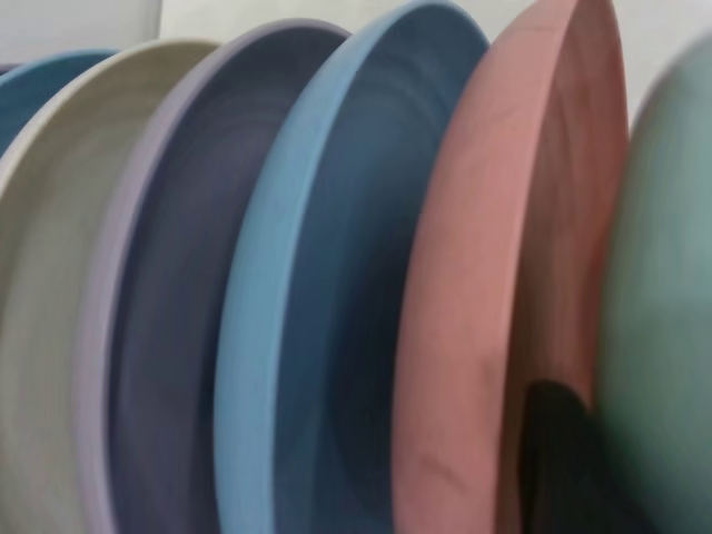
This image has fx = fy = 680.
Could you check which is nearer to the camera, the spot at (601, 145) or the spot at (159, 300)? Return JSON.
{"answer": "spot at (159, 300)"}
